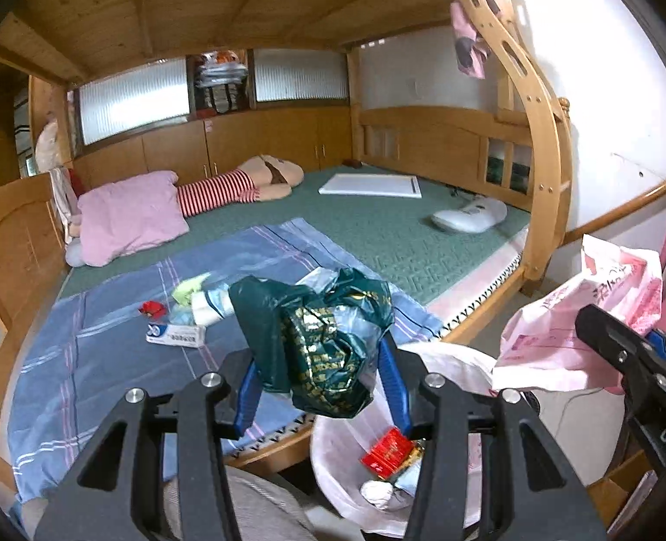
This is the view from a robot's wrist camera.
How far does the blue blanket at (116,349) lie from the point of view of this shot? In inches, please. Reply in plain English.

The blue blanket at (116,349) has a depth from the camera of 16.3in.

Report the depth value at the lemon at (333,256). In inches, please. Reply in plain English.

I'd need a view that shows the lemon, and this one doesn't.

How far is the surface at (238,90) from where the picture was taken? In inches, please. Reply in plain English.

The camera is separated from the surface at (238,90) by 54.7in.

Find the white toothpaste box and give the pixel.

(177,334)

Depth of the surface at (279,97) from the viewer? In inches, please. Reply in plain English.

From the viewpoint of this photo, the surface at (279,97) is 56.9in away.

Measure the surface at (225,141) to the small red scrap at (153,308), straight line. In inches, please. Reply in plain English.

In the real scene, the surface at (225,141) and the small red scrap at (153,308) are separated by 48.8in, point to point.

